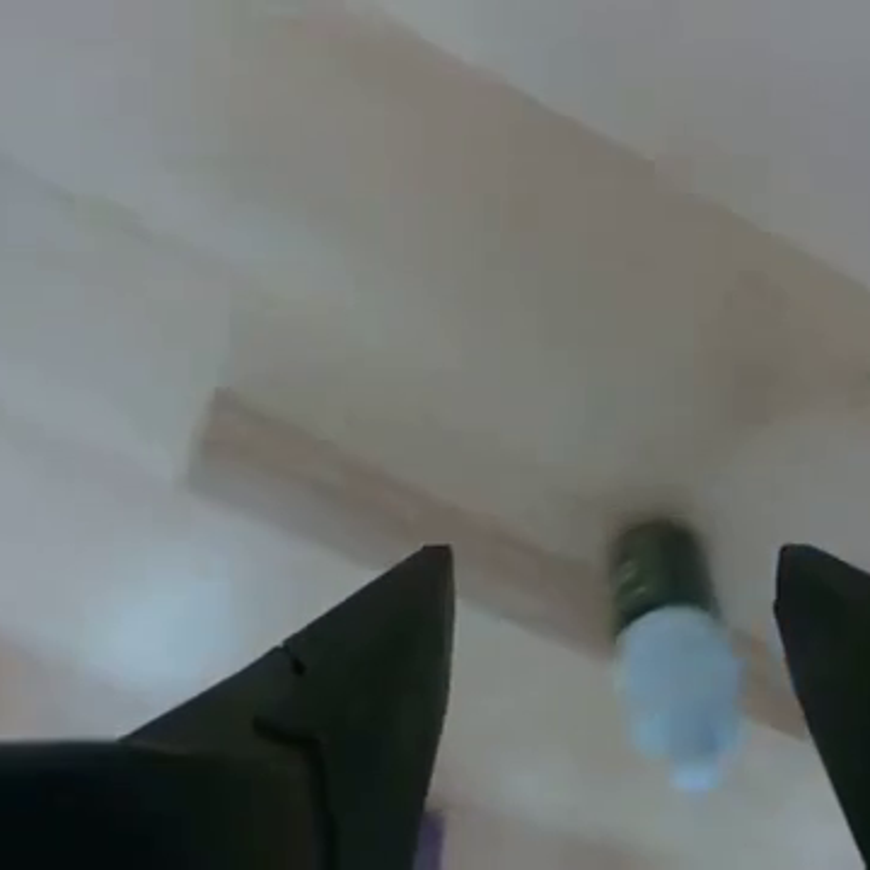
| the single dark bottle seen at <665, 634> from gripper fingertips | 16 mm. |
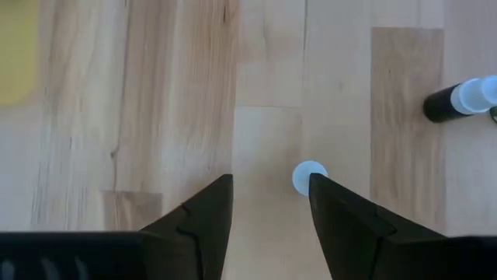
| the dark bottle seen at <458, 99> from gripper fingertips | 110 mm. |
